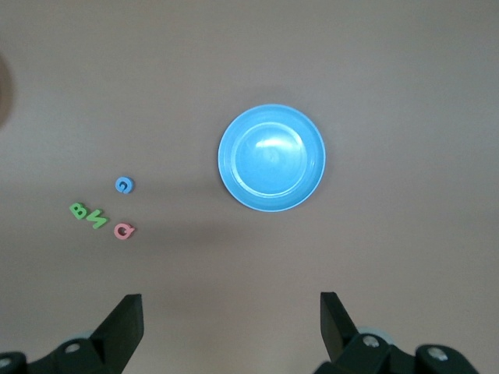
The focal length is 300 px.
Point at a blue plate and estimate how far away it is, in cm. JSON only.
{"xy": [270, 151], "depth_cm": 57.2}
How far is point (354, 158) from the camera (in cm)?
57.8
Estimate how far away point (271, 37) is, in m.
0.552
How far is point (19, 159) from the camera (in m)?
0.583
